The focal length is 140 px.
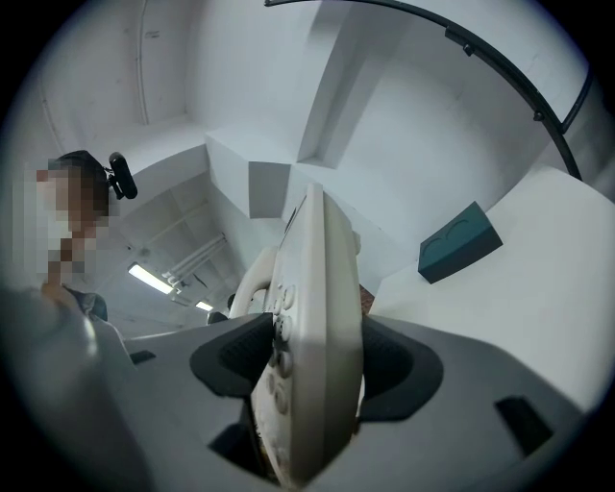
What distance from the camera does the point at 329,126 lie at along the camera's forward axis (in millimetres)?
437

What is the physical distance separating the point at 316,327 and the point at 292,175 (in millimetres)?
660

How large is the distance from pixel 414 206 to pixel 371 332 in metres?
0.543

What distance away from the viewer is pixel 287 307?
0.273 feet

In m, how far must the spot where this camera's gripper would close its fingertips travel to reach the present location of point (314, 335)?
0.047

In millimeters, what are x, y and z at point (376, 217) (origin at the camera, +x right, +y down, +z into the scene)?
(268, -104, 541)

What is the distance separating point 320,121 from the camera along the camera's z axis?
1.436 feet

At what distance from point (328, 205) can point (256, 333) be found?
0.334 ft

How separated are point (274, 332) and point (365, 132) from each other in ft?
1.877

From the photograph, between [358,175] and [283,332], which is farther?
[358,175]

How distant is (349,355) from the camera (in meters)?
0.065

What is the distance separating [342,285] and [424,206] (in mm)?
536

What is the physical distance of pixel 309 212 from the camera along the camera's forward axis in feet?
0.340

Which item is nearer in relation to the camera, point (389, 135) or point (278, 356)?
point (278, 356)

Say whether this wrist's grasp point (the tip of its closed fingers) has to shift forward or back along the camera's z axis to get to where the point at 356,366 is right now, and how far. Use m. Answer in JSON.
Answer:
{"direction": "back", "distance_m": 0.044}

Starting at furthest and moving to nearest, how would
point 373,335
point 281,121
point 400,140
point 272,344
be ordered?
point 281,121 > point 400,140 > point 272,344 > point 373,335

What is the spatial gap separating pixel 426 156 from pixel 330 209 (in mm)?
507

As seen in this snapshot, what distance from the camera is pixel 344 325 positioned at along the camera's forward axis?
7.3cm

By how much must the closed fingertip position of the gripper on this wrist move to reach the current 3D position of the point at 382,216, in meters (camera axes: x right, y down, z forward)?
(0.296, -0.159, 0.418)

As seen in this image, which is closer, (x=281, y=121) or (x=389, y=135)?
(x=389, y=135)

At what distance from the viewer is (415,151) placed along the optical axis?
0.361 metres

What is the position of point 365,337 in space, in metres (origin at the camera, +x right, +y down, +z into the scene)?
(0.032, 0.053, 0.070)

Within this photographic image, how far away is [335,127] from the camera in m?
0.429

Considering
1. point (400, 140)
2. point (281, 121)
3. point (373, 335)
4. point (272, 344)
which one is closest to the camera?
point (373, 335)

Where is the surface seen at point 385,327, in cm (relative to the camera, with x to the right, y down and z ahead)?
(3.8, 4.1, 6.1)

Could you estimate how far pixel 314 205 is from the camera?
4.24 inches

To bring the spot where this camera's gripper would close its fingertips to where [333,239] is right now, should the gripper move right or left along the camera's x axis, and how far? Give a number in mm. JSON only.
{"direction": "right", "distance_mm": 25}
